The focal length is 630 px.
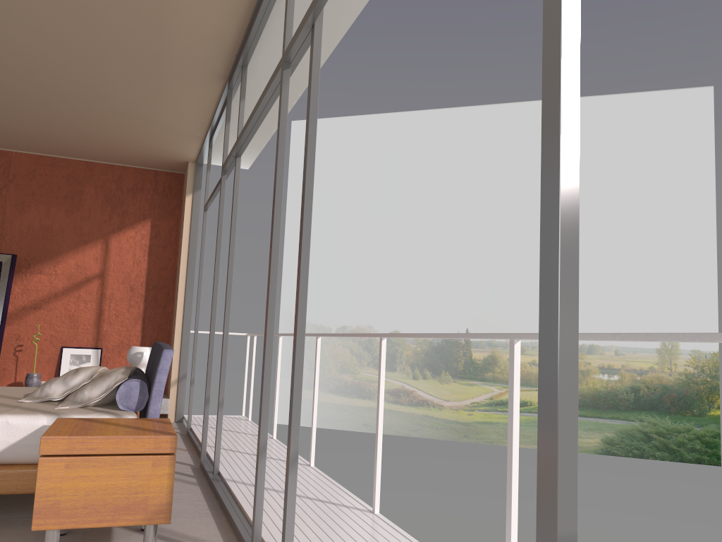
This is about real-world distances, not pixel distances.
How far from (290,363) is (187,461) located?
20.5 metres

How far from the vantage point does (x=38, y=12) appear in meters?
4.27

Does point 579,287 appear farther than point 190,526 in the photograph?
Yes

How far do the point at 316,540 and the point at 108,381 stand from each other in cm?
164

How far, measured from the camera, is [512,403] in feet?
7.69

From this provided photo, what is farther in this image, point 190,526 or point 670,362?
point 670,362

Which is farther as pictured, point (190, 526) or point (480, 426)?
point (480, 426)

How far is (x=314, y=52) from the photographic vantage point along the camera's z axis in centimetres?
268

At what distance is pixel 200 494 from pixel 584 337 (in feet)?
9.79

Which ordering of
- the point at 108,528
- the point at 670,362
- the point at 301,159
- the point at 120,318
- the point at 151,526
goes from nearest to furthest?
the point at 151,526 → the point at 108,528 → the point at 120,318 → the point at 670,362 → the point at 301,159

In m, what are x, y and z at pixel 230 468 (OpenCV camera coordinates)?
(-0.95, 1.44, 4.56)

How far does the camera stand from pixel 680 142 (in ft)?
70.8

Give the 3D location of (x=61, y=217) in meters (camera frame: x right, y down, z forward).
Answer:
(-3.69, -0.66, 7.71)

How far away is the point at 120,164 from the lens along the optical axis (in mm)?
7995

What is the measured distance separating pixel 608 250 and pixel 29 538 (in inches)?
849

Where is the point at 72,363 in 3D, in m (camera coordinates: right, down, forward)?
(-3.49, 1.12, 7.55)

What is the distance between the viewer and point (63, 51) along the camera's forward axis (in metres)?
4.85

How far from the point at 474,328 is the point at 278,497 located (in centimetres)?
1995

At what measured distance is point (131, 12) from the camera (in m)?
4.21

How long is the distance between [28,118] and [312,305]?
19287mm

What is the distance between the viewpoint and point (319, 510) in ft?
11.6

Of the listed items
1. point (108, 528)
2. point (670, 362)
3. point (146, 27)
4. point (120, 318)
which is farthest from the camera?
point (670, 362)

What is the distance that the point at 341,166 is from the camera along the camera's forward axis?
84.5 feet
